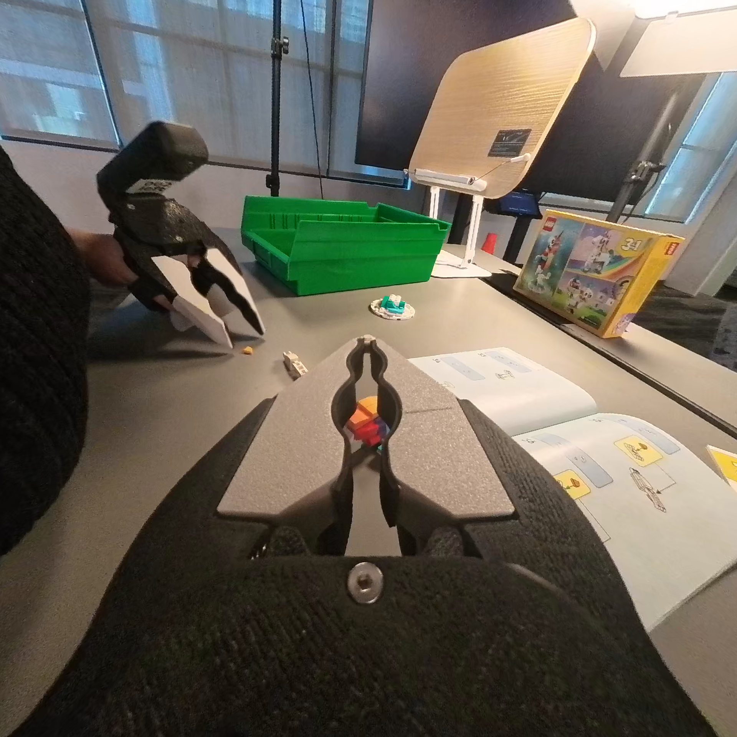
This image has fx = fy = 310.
### Can you tell if the dark sleeve at (36, 359) is closer to the camera than the tile at (247, 350)?
Options: No | Yes
Yes

### which one closer to camera, the green bin at (339, 243) or the wooden book stand at (498, 111)?
Options: the green bin | the wooden book stand
the green bin

### So how far away from us is the teal build at (392, 309) in this picture?
Options: 424 mm | 3085 mm | 821 mm | 1591 mm
424 mm

### Please tell me the depth of the open instruction booklet at (518, 399) as seen from the camera.
Options: 1097 mm | 141 mm | 554 mm | 280 mm
280 mm

### Find the real distance, not the image one, between the wooden book stand at (498, 111) and the open instruction booklet at (518, 399).
Options: 114 mm | 1170 mm | 248 mm | 538 mm
538 mm

